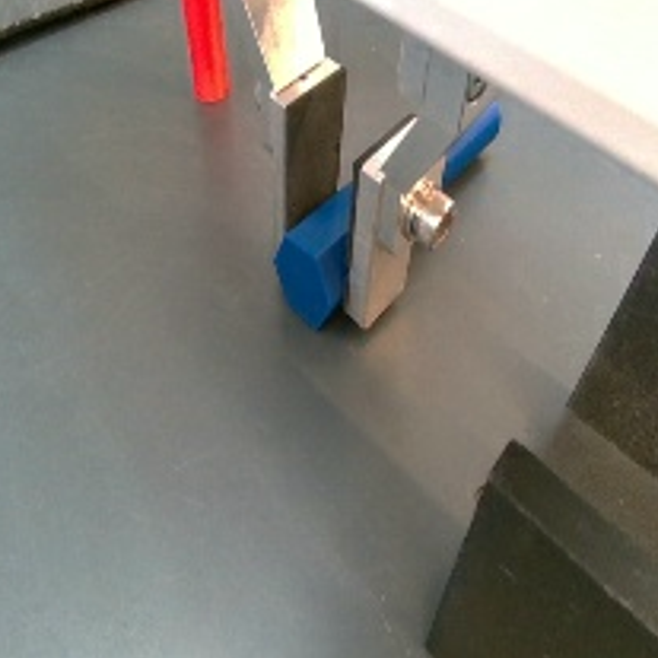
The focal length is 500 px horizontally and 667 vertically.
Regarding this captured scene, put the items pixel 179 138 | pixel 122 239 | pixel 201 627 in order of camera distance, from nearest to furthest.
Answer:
pixel 201 627 < pixel 122 239 < pixel 179 138

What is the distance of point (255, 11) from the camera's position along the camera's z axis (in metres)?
0.12

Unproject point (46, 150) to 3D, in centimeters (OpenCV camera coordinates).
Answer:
(-11.3, -5.3, 19.5)

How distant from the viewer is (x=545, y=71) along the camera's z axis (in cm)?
6.8

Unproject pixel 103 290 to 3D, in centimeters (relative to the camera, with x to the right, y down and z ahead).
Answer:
(-7.1, -0.9, 15.3)

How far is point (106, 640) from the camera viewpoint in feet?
0.32

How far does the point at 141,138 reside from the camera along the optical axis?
0.660 ft

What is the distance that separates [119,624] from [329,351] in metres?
0.07

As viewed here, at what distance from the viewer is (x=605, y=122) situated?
6.5cm

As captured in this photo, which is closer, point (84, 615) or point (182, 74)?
point (84, 615)

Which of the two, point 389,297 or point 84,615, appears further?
point 389,297

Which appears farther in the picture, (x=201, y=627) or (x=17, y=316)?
(x=17, y=316)

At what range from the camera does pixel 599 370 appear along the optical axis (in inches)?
4.77

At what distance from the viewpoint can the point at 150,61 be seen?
9.38 inches

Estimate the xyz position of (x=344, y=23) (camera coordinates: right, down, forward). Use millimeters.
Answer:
(8, -119, 265)

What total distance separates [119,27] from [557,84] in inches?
10.07

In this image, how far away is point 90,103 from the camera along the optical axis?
8.50 inches

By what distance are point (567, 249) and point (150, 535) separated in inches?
5.69

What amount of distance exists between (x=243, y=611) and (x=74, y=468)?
5.1cm

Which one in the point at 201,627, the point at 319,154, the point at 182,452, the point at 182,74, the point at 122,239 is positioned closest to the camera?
the point at 201,627

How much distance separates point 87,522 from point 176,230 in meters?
0.08

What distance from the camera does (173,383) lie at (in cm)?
13.4
